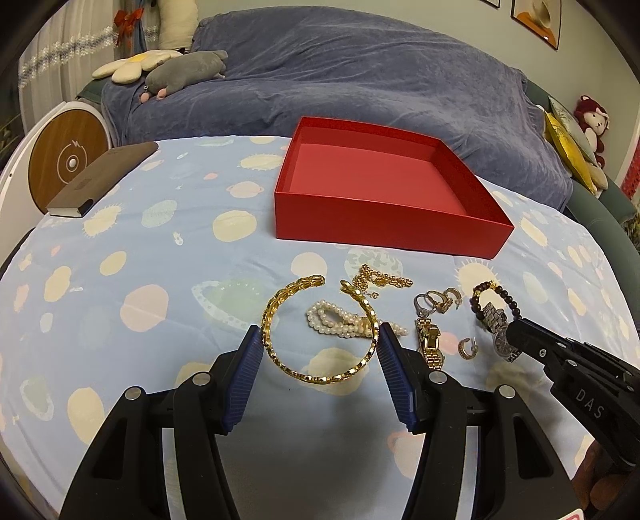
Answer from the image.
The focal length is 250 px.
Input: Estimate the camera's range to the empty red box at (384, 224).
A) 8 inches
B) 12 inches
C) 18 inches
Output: A)
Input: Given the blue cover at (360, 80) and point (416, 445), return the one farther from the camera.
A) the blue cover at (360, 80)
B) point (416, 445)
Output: A)
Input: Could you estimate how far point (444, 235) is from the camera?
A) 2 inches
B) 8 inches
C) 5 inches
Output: B)
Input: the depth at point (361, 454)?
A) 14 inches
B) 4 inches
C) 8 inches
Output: B)
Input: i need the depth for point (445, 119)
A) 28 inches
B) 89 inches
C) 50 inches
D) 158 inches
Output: A)
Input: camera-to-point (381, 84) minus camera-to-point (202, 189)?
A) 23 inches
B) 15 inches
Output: A)
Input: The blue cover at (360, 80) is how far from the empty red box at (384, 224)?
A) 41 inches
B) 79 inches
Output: A)
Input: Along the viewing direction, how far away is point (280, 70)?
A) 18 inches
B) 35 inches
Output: B)
